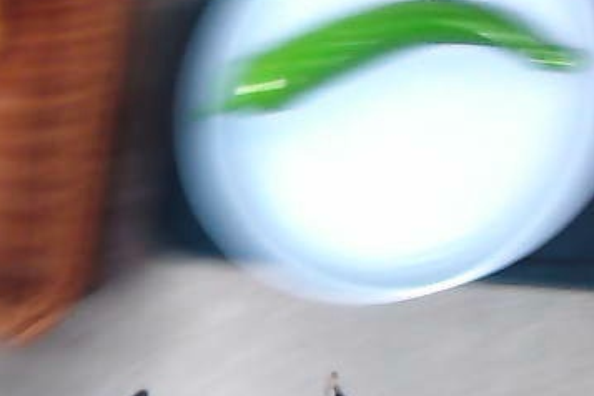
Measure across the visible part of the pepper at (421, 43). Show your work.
Physical span ≈ 14.2 cm
Endpoints: (235, 70), (530, 28)
Span in the image = √((530 - 235)² + (70 - 28)²) = 298 px
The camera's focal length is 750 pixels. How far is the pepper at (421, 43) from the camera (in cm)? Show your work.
Depth = focal length × physical span / span in the image = 750 × 14.2 / 298 = 35.7 cm
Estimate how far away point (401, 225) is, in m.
0.361
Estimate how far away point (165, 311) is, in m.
0.417
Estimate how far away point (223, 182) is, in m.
0.392
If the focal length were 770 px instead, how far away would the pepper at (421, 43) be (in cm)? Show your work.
Depth = focal length × physical span / span in the image = 770 × 14.2 / 298 = 36.7 cm
